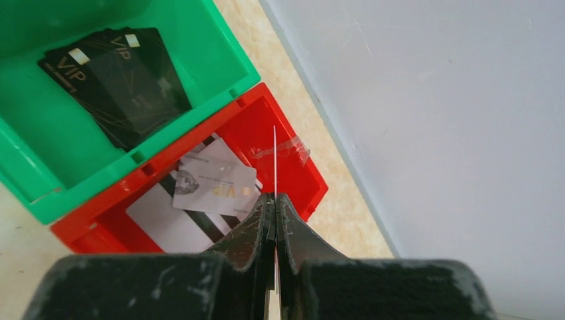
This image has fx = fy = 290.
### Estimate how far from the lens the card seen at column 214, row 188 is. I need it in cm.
28.1cm

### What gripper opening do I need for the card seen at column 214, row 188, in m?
0.053m

